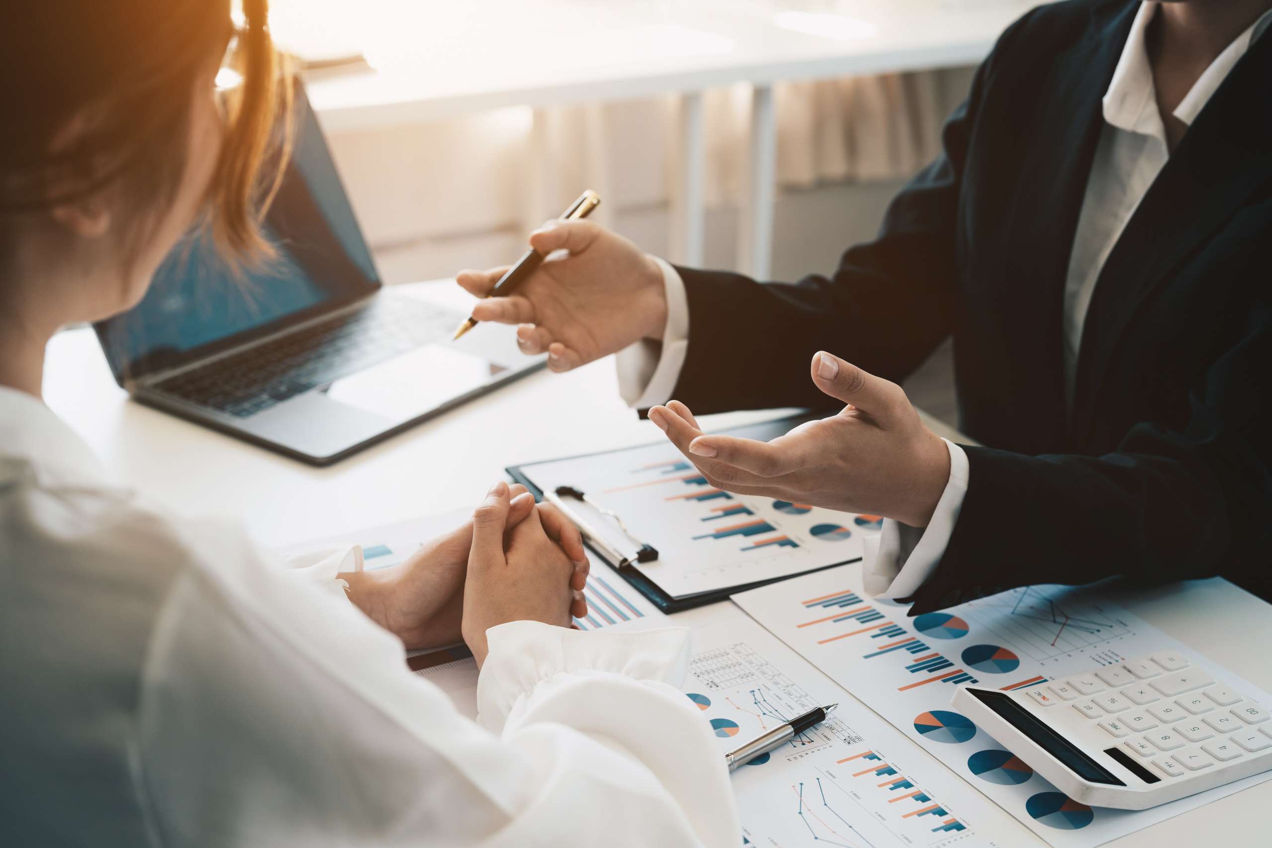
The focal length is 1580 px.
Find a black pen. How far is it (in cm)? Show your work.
Location: (534, 256)
Endpoints: (455, 337), (596, 192)
Size in the image = sqrt((596 - 455)**2 + (337 - 192)**2) = 202 px
Real size ~ 14.2 cm
Distance from the camera = focal length * real size / size in the image = 1580 * 14.2 / 202 = 111.1 cm
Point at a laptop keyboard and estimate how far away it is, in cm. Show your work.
Location: (313, 356)
Endpoints: (155, 389), (463, 315)
Size in the image = sqrt((463 - 155)**2 + (389 - 315)**2) = 317 px
Real size ~ 24.8 cm
Distance from the camera = focal length * real size / size in the image = 1580 * 24.8 / 317 = 123.6 cm
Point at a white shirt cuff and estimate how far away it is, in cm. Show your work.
Location: (569, 655)
Endpoints: (477, 678), (688, 642)
Size in the image = sqrt((688 - 477)**2 + (678 - 642)**2) = 214 px
Real size ~ 11.4 cm
Distance from the camera = focal length * real size / size in the image = 1580 * 11.4 / 214 = 84.2 cm
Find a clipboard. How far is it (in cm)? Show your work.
Location: (640, 549)
Endpoints: (508, 473), (859, 557)
Size in the image = sqrt((859 - 508)**2 + (557 - 473)**2) = 361 px
Real size ~ 22.9 cm
Distance from the camera = focal length * real size / size in the image = 1580 * 22.9 / 361 = 100.2 cm
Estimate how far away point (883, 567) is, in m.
0.930
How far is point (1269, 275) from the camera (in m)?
1.020
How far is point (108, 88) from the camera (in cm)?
67.7
